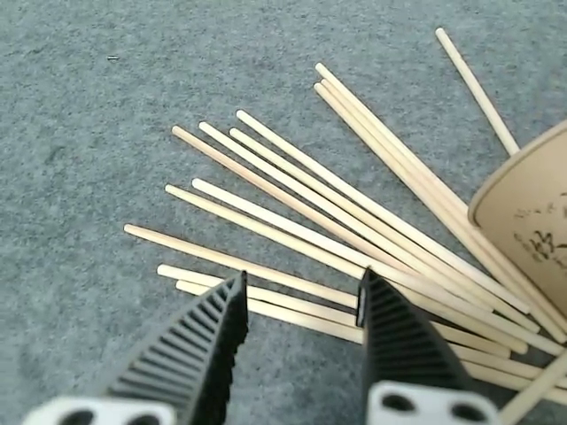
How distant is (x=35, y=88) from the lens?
0.300m

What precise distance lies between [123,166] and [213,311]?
0.169m

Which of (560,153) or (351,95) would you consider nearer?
(560,153)

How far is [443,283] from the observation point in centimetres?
18.0

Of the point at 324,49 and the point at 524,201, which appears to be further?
the point at 324,49

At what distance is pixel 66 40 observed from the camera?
331mm

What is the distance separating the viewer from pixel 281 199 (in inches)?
8.54

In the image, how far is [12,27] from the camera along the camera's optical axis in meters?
0.352

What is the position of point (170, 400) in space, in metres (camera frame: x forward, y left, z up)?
(0.078, 0.022, -0.037)

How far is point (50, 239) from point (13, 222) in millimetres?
30

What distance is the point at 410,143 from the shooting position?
23.0 centimetres

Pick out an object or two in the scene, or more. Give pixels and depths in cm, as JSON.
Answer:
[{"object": "chopsticks", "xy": [382, 242], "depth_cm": 19.5}]

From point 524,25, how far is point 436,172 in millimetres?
149

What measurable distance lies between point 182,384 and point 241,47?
268 mm

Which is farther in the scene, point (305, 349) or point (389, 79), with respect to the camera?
point (389, 79)

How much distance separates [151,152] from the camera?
250 millimetres

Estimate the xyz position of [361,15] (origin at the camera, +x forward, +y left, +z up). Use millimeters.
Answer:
(303, -59, 149)

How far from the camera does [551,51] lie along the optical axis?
25.9 cm
